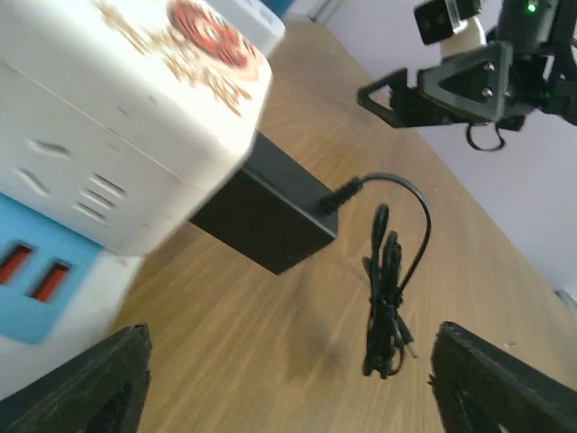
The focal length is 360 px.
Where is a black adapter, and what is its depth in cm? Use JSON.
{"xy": [267, 214], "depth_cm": 12.0}
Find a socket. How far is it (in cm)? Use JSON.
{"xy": [47, 259], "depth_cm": 9.4}
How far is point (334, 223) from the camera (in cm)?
13.1
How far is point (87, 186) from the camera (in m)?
0.09
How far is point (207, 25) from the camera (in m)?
0.10
